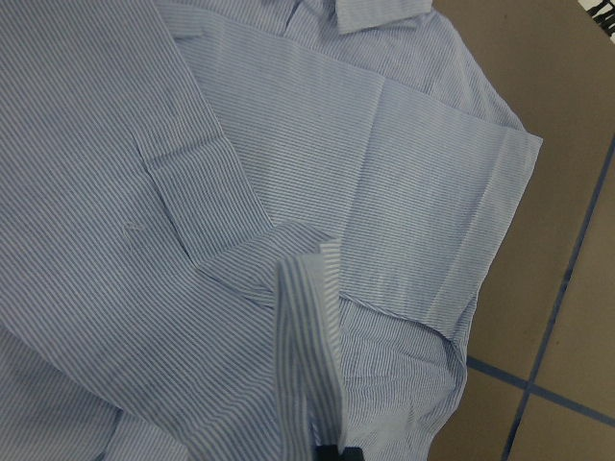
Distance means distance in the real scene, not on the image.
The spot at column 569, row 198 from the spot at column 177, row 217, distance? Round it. 16 in.
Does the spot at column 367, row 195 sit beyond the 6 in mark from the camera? Yes.
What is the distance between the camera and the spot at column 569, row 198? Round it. 19 in.
